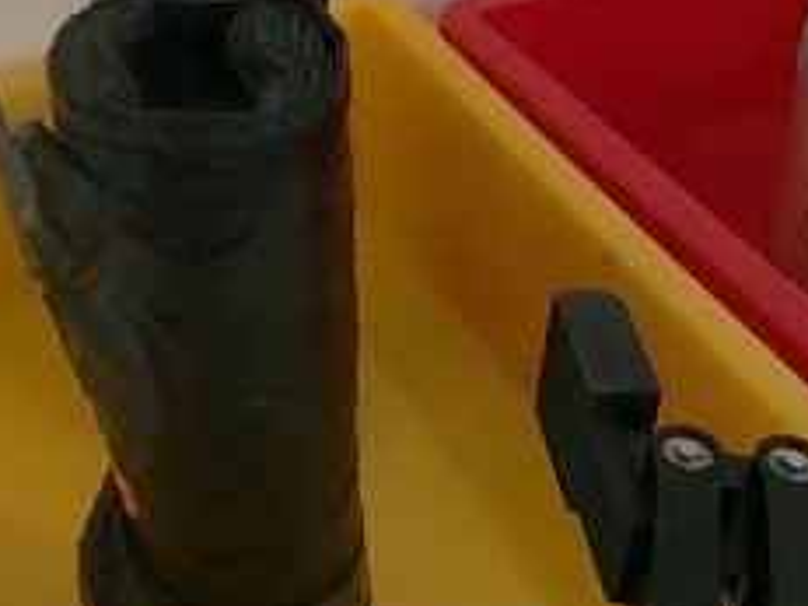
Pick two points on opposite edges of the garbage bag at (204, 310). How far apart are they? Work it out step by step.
Physical size ≈ 4.3 cm
Endpoints: (52, 316), (353, 306)
Apparent size = √((353 - 52)² + (316 - 306)²) = 301 px
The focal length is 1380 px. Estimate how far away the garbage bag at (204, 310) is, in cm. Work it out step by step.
Depth = focal length · physical size / apparent size = 1380 · 4.3 / 301 = 19.7 cm
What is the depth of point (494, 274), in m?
0.354
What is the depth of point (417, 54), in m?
0.369
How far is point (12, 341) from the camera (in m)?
0.384
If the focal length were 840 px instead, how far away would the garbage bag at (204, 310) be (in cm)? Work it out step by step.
Depth = focal length · physical size / apparent size = 840 · 4.3 / 301 = 12.0 cm
